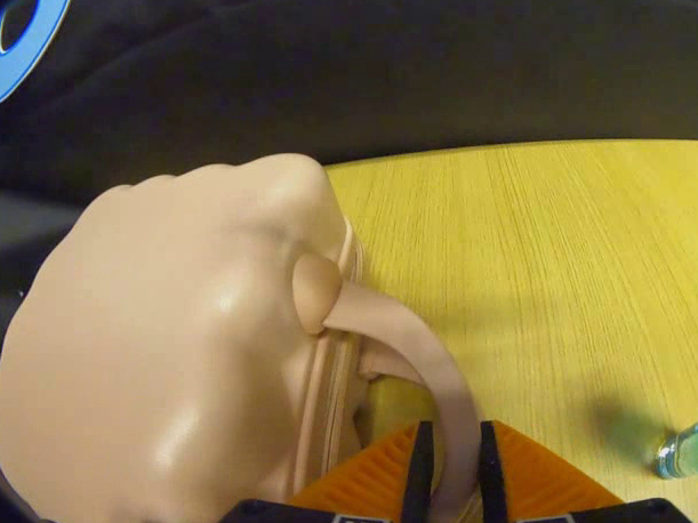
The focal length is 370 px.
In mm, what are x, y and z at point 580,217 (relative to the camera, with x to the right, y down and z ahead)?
(214, -49, 290)

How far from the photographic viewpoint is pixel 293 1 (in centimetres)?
22.9

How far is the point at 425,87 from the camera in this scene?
30.6cm

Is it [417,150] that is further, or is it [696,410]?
[417,150]

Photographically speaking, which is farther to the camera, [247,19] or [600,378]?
[247,19]

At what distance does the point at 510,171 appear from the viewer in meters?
0.36

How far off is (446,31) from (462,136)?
14.6cm

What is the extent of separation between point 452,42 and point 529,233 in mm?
210

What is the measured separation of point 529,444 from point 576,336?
152 millimetres

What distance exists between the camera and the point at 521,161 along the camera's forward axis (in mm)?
368

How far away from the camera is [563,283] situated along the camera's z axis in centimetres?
25.1

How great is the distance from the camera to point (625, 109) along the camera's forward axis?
277 mm

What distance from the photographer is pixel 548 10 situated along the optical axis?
0.20 m

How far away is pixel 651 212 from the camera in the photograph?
0.859 ft

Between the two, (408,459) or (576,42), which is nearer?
(408,459)

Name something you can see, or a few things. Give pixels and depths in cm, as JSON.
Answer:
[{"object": "bench", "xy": [572, 254], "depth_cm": 26.7}]

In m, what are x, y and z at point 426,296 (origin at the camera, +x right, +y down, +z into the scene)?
(0.062, 0.032, 0.288)

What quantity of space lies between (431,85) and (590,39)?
16.1cm
